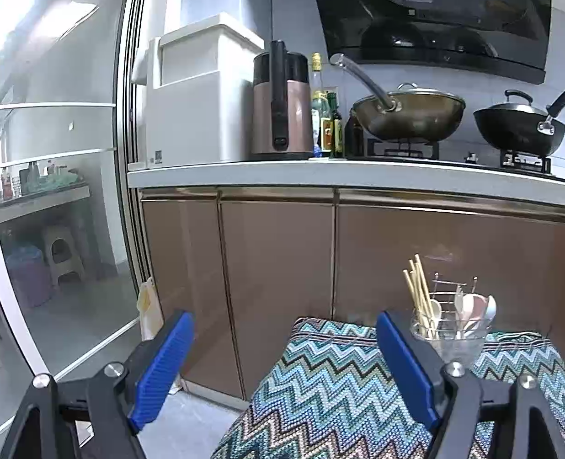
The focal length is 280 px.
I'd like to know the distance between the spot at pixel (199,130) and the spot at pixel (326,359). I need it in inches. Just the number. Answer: 21.5
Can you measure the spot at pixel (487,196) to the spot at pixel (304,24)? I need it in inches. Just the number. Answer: 39.5
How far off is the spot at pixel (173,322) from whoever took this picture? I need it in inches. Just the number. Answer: 4.1
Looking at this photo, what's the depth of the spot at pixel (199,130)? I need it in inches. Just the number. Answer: 23.2
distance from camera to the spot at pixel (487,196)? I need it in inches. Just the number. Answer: 16.3
